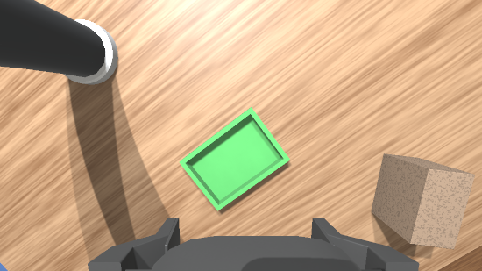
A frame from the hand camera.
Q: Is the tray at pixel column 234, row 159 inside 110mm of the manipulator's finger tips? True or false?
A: False.
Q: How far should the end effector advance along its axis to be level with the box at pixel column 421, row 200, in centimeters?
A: 15.4cm.
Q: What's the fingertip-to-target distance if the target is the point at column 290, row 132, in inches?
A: 10.9in.
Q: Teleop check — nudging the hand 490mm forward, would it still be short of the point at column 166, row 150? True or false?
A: False.
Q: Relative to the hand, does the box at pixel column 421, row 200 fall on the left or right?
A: Right.
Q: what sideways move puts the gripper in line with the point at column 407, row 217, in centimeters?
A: 21.7cm right.
